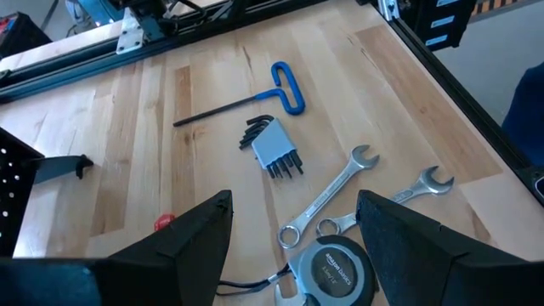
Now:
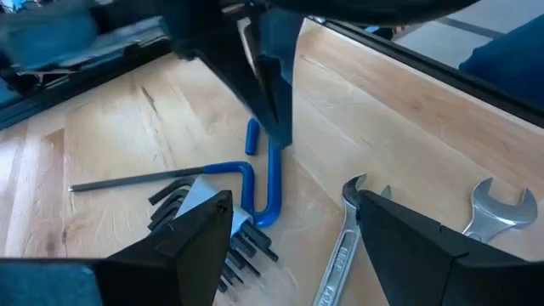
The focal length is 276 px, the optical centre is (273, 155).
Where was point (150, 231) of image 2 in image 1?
[241, 144]
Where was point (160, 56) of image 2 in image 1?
[258, 21]
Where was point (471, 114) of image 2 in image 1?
[453, 125]
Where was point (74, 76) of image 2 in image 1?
[198, 28]
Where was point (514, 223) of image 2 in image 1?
[436, 191]
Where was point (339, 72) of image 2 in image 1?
[383, 70]
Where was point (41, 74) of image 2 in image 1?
[176, 23]
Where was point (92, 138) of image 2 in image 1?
[208, 78]
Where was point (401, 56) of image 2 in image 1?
[432, 69]
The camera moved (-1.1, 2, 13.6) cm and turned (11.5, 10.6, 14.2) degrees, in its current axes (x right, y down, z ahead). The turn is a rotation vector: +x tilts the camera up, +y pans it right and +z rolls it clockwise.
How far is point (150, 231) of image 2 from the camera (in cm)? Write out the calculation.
Same point in image 1: (241, 144)
Lens distortion: small
Corrected for the turn = (241, 144) rotated by (-11.5, -10.6, -14.2) degrees = (192, 215)
Parallax in x = 192 - 150 = 42 px
Pixels from centre = 192 - 273 = -81 px
Depth = (focal length · move right - pixels from centre · move ahead) / parallax = (276 · (-1.1) - (-81) · 13.6) / 42 = (-303.6 - (-1101.6)) / 42 = 798 / 42 = 19.0 cm
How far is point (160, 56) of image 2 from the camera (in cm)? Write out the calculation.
Same point in image 1: (258, 21)
Lens distortion: small
Corrected for the turn = (258, 21) rotated by (-11.5, -10.6, -14.2) degrees = (184, 94)
Parallax in y = 94 - 56 = 38 px
Pixels from centre = 94 - 155 = -61 px
Depth = (focal length · move down - pixels from centre · move ahead) / parallax = (276 · 2 - (-61) · 13.6) / 38 = (552 - (-829.6)) / 38 = 1381.6 / 38 = 36.4 cm
